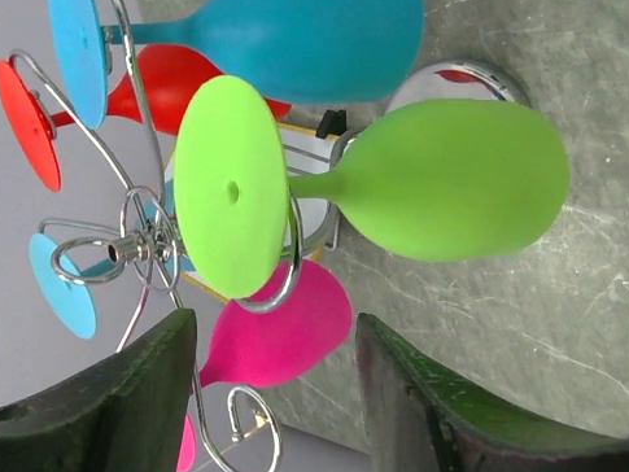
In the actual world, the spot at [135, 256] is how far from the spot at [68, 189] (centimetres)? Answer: Approximately 49.6 centimetres
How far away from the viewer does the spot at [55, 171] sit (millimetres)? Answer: Approximately 275 millimetres
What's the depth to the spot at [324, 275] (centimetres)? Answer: Approximately 38.2 centimetres
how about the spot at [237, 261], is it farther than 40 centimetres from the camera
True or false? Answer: False
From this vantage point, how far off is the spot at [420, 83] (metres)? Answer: Approximately 0.464 metres
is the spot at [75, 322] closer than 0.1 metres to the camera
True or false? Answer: False
